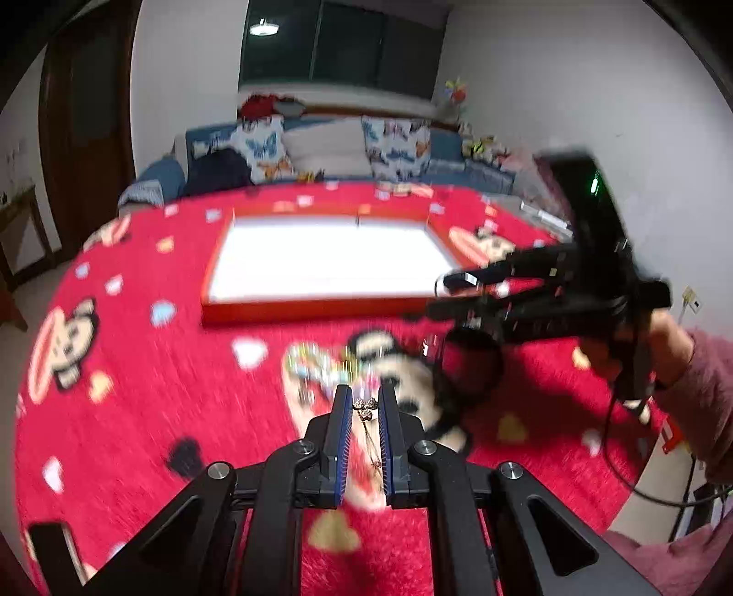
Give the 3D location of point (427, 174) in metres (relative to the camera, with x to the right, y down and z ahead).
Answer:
(0.466, -1.121, 1.957)

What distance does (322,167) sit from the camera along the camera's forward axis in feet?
5.195

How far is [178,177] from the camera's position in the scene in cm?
121.8

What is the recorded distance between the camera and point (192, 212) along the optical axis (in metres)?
0.395

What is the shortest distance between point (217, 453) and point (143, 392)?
0.289 ft

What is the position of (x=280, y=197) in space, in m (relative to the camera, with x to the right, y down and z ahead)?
(-0.158, -0.220, 0.459)

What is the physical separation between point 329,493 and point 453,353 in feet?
0.680

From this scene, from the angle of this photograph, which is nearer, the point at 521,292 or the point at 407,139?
the point at 521,292

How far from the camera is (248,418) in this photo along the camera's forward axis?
17.7 centimetres

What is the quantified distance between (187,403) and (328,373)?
0.114 meters

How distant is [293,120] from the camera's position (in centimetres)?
147.3

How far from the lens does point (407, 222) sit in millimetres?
412

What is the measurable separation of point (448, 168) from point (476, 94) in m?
0.919

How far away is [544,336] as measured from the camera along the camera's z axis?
0.131 metres

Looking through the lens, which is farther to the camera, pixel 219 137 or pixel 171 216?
pixel 219 137

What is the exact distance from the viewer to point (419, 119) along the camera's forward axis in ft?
7.824

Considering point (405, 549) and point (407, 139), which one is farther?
point (407, 139)

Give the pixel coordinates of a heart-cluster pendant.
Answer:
[365, 406]
